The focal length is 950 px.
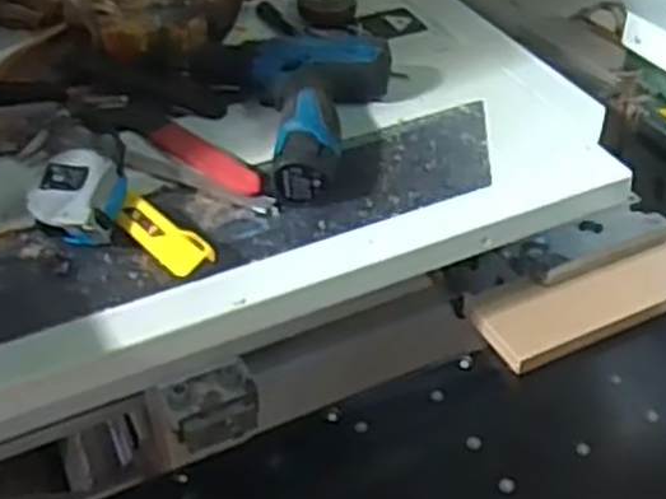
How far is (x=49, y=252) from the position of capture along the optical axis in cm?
71.9

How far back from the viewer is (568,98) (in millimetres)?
878

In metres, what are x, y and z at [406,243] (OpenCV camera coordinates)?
(0.057, -0.005, 0.717)

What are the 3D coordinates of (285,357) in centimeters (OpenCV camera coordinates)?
(-5.4, 12.6, 112.5)

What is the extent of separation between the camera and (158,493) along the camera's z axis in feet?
2.332

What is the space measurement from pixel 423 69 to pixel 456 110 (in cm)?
7.8

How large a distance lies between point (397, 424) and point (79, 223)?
29.0 centimetres

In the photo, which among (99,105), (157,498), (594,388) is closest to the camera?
(157,498)

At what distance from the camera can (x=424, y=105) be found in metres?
0.868

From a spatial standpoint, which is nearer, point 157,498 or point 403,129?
point 157,498

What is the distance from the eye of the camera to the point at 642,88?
1067 mm

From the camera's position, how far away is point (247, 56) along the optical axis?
85.9cm

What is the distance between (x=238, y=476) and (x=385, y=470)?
0.361ft

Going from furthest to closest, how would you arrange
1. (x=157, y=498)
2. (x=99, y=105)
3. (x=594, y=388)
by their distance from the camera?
1. (x=99, y=105)
2. (x=594, y=388)
3. (x=157, y=498)

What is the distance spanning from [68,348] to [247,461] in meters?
0.175

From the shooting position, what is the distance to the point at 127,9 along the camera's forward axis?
89.9 centimetres

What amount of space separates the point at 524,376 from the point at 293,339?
1.301 feet

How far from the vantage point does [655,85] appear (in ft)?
3.478

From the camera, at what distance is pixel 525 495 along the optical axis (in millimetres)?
700

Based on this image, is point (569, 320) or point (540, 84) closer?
point (569, 320)

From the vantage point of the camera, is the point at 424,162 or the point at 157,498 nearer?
the point at 157,498

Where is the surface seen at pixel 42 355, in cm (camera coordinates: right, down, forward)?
(-18.8, 6.9, 63.2)

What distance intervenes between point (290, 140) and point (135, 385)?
45.0 centimetres
